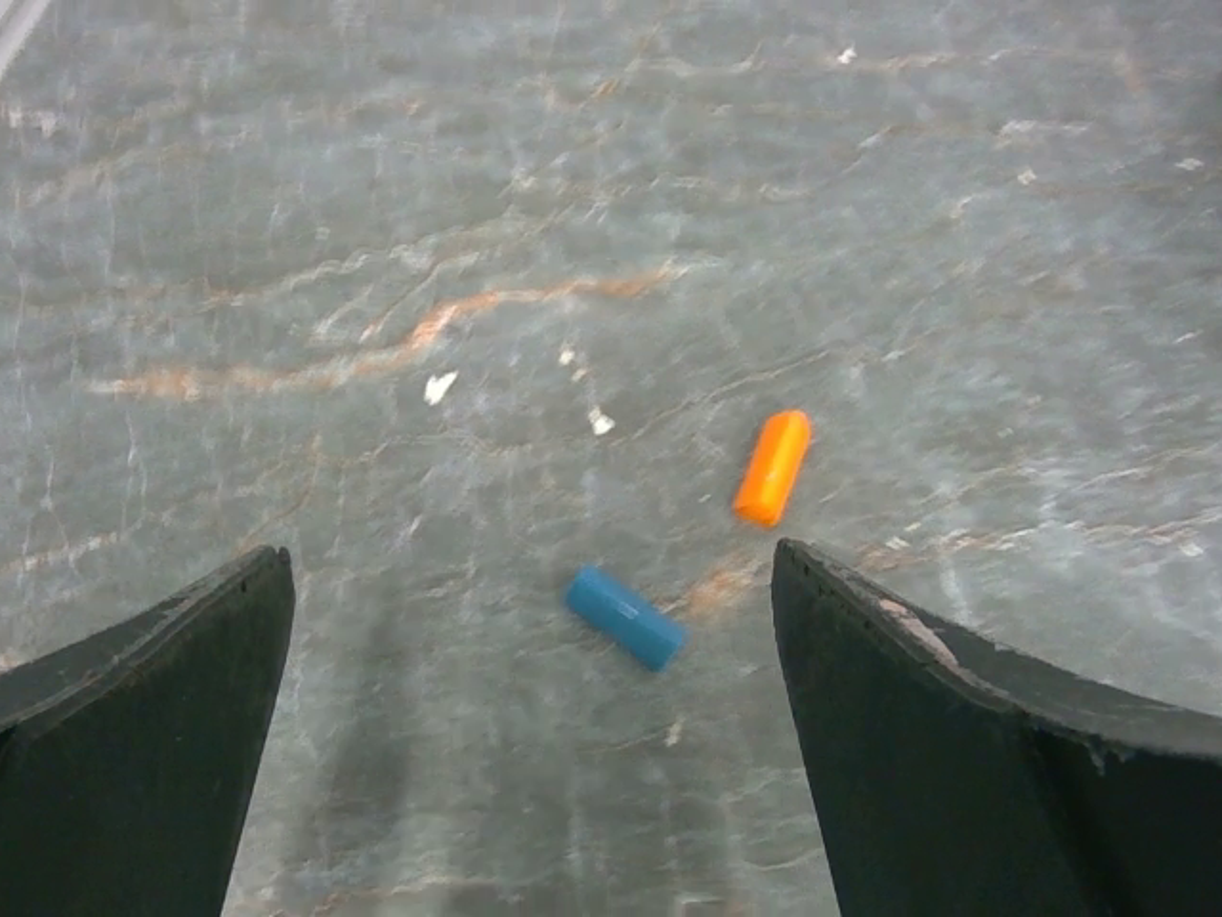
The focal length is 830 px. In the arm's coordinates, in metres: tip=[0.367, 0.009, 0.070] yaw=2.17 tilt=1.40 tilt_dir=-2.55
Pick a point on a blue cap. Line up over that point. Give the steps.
Blue cap: pixel (604, 602)
Going straight down, the gripper lands at: (531, 660)
Offset right in the image ~ 0.017 m
Offset up in the image ~ 0.011 m
Image right, in the arm's axes = (cos(yaw), sin(yaw)) = (cos(2.17), sin(2.17)) = (-0.564, 0.826)
Image up, in the arm's axes = (-sin(yaw), cos(yaw)) = (-0.826, -0.564)
Move = offset right * image right + offset up * image up = 0.017 * (-0.564, 0.826) + 0.011 * (-0.826, -0.564) = (-0.019, 0.008) m
Goal = tip + move = (0.367, 0.009) + (-0.019, 0.008) = (0.348, 0.017) m
Length of the move = sqrt((-0.019)**2 + 0.008**2) = 0.021 m
Already lined up (within 0.02 m)? 0.021 >= 0.02, so no
